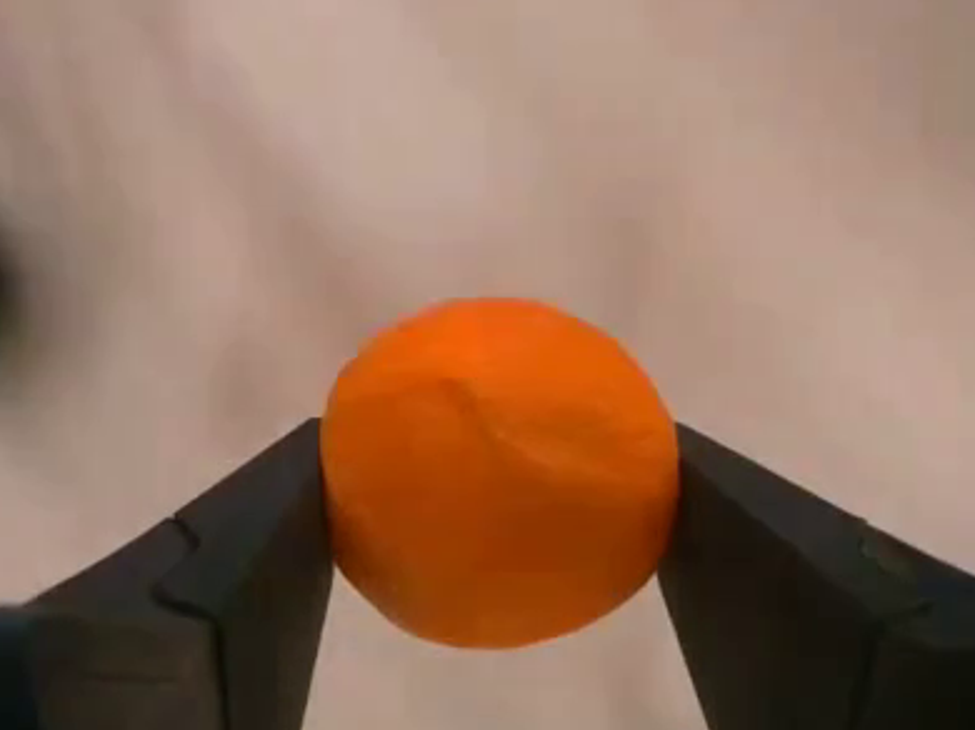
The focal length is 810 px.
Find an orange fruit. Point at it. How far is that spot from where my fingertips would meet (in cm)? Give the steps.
Where the fingertips would meet: pixel (510, 451), depth ≈ 10.9 cm
Orange fruit: pixel (496, 423), depth ≈ 8.4 cm
Ahead = object depth − fingertip depth = 8.4 − 10.9 = -2.5 cm
Right of the fingertips ≈ -0.4 cm
Down from the fingertips ≈ -0.7 cm
Total distance = √(ahead² + right² + down²) = √((-2.5)² + (-0.4)² + (-0.7)²) = 2.6 cm
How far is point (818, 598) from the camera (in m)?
0.066
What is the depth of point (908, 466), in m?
0.181
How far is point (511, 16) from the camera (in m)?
0.185
